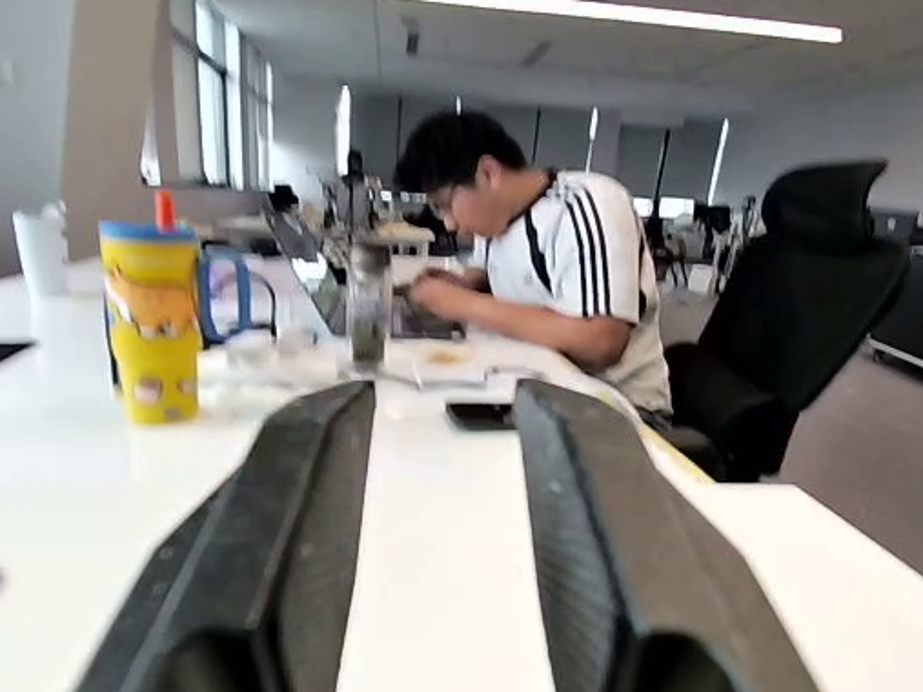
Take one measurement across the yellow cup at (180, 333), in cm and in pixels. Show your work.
Actual size ≈ 19.3 cm
Opposite edges: (172, 232), (187, 417)
Apparent size = √((187 − 172)² + (417 − 232)²) = 186 px
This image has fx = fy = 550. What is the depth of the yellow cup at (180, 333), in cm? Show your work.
Depth = focal length × actual size ÷ apparent size = 550 × 19.3 ÷ 186 = 57.1 cm
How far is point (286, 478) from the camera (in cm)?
6.4
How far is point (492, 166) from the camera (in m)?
1.089
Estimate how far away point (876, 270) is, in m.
0.910
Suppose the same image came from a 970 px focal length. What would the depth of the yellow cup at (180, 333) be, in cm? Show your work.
Depth = focal length × actual size ÷ apparent size = 970 × 19.3 ÷ 186 = 100.7 cm
